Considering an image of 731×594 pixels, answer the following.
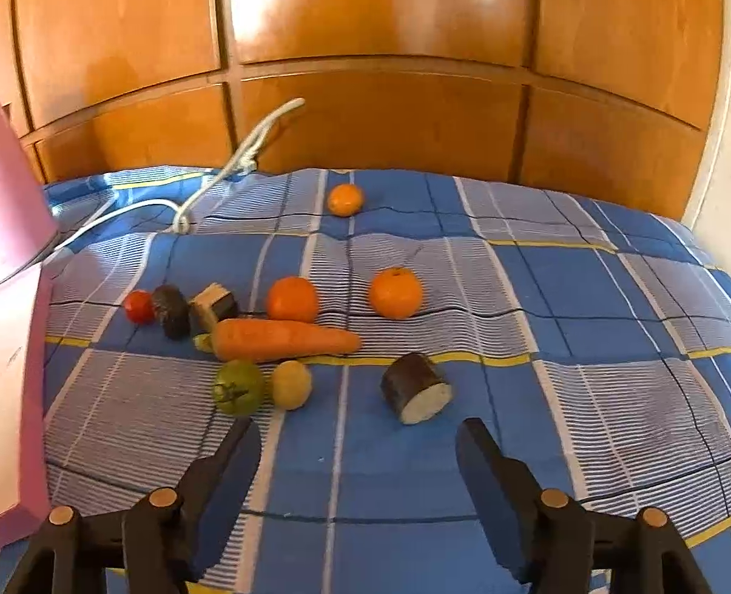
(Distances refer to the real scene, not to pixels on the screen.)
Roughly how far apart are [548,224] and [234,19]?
45.2cm

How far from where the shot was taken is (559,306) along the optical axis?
282 mm

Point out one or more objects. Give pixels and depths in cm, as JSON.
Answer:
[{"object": "fruits", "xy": [292, 299], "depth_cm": 24.7}, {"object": "checked cloth", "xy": [578, 323], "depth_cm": 26.7}]

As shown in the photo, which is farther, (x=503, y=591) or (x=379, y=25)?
(x=379, y=25)

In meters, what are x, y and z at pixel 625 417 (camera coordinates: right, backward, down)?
(0.174, -0.195, 0.076)

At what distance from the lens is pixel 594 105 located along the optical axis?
40.4 cm

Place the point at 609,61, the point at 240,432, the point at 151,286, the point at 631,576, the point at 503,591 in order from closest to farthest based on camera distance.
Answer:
the point at 631,576, the point at 240,432, the point at 503,591, the point at 151,286, the point at 609,61

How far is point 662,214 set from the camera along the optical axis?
1.631 feet

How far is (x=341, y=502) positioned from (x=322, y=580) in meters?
0.04

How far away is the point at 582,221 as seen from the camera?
39.8 cm

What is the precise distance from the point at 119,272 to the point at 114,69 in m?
0.32

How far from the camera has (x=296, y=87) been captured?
16.21 inches

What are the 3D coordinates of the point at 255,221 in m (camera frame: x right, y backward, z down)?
(-0.119, -0.387, -0.083)

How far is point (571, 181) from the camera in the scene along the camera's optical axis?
47.9 centimetres

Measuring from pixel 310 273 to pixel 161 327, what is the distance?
12.9cm

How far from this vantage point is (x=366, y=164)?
478mm

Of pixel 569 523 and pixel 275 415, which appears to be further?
pixel 275 415

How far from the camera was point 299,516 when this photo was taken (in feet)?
0.51
